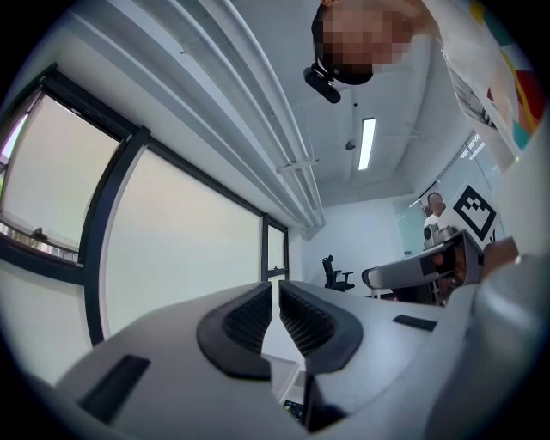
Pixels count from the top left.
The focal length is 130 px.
**Question:** Please report how much more distance separates the camera from point (352, 227) than from point (212, 222). (in cm) Digits only.
**Answer:** 186

**Question:** How much is the distance from point (169, 154) to point (383, 242)? (in cm) Digits only.
**Answer:** 393

**Question:** Depth reading at point (169, 154)? (in cm) Digits only.
**Answer:** 73

**Question:** Which is farther from the spot the photo was taken from, point (215, 272) or point (389, 259)?
**Answer:** point (389, 259)

**Question:** What's the 3D distance point (389, 259) to point (273, 243)? (in cm) Digits only.
**Answer:** 272

**Question:** Work out whether point (383, 242) or point (273, 243) is the more distant one.
**Answer:** point (383, 242)

